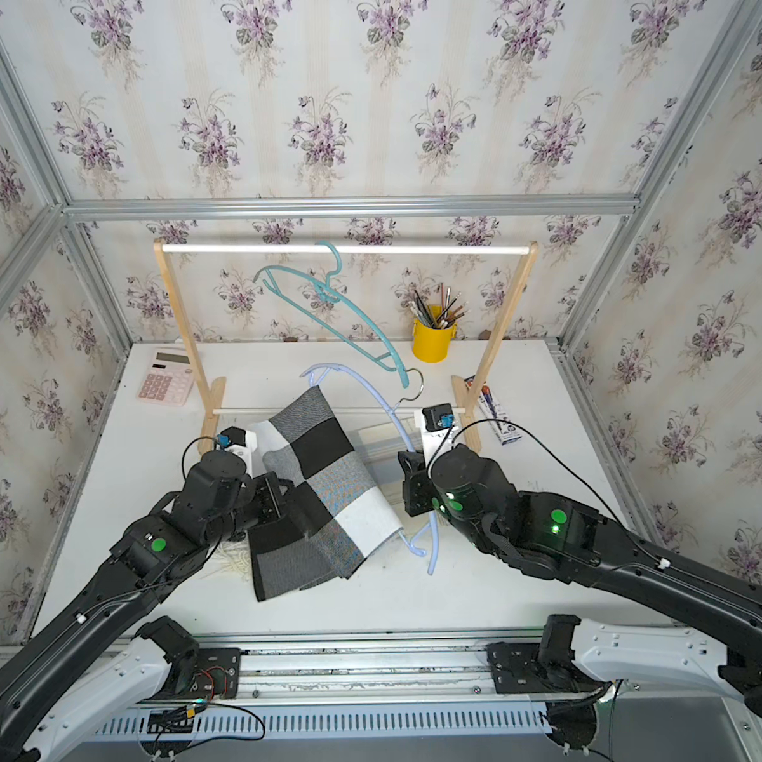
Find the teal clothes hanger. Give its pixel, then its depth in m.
(379, 360), 0.819 m
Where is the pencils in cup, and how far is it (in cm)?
(449, 310), 114.1 cm
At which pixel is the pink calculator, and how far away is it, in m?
(167, 378), 1.129 m
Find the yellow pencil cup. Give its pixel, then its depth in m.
(431, 345), 1.167 m
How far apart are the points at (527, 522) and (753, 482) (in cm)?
54.3
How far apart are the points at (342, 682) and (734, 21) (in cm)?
122.0
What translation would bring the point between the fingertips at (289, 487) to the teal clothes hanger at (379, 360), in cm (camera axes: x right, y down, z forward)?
15.3, -20.9, 7.0
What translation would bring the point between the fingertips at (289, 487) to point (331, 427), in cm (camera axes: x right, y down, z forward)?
6.9, -9.4, 4.6
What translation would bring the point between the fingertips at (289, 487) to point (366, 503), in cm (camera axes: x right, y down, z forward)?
12.3, 1.7, -2.9
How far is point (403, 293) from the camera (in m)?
1.18
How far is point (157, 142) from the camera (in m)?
0.90
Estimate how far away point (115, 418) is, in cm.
108.9
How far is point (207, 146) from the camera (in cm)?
90.5
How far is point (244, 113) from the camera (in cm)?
86.0
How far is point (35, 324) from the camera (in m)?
0.92
